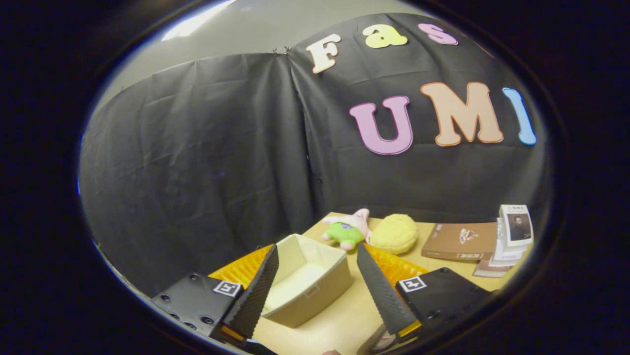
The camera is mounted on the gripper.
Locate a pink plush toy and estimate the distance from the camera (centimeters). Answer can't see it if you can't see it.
(348, 228), 54 cm
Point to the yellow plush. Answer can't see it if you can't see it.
(393, 233)
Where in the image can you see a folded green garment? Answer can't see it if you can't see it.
can't see it
